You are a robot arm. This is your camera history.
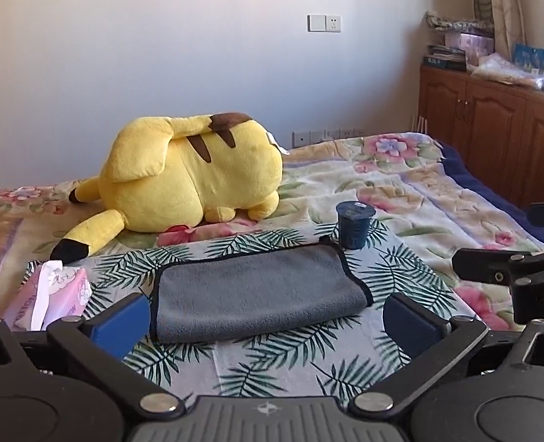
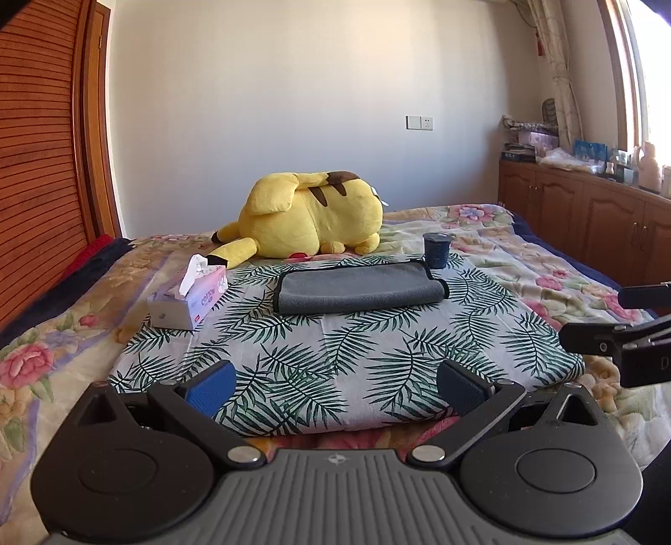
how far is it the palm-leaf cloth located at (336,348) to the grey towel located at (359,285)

17.8 centimeters

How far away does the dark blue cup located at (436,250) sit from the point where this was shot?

63.4 centimeters

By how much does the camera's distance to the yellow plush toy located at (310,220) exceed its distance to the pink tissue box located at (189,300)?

33.9 centimeters

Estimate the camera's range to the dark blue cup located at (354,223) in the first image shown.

59.0 centimeters

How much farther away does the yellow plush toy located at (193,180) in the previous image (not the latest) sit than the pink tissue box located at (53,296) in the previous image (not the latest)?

28.8 centimeters

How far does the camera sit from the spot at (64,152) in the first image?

154.8 centimeters

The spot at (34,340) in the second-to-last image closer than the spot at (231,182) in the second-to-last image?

yes

